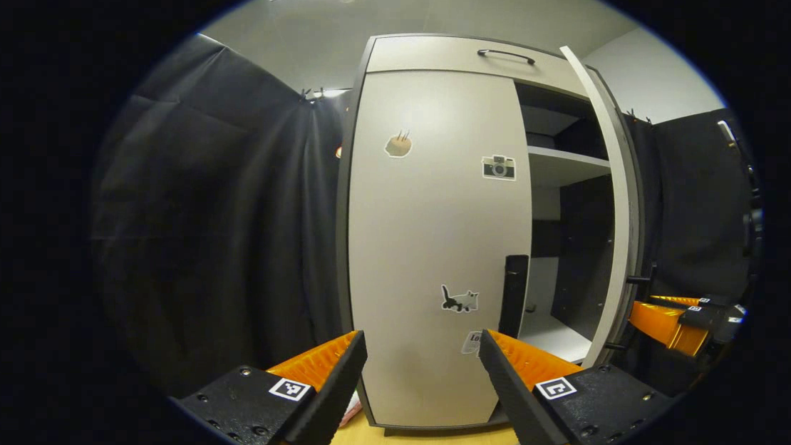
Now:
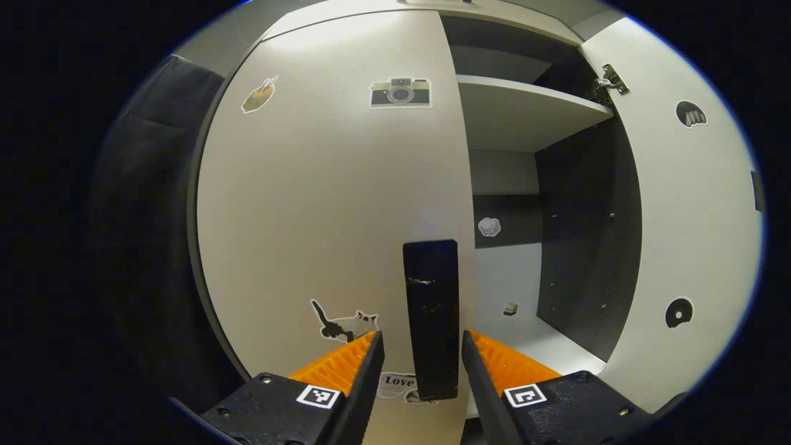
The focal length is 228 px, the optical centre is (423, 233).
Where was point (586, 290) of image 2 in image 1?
[588, 294]
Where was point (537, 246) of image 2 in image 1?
[555, 259]
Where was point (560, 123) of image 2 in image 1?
[583, 172]
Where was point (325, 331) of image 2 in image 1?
[441, 305]
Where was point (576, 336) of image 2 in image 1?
[579, 329]
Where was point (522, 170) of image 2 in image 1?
[551, 201]
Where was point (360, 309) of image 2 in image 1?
[467, 291]
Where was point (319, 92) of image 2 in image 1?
[448, 156]
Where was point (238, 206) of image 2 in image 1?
[390, 225]
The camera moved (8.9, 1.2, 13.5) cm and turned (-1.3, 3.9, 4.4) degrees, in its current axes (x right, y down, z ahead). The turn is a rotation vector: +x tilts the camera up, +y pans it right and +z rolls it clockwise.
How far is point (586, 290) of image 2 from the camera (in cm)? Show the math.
Same point in image 1: (588, 294)
Lens distortion: too large to triangulate
Depth by eye ≈ 29.7 cm
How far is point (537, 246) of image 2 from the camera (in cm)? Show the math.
Same point in image 1: (555, 259)
Lens distortion: too large to triangulate
Depth by eye ≈ 44.4 cm
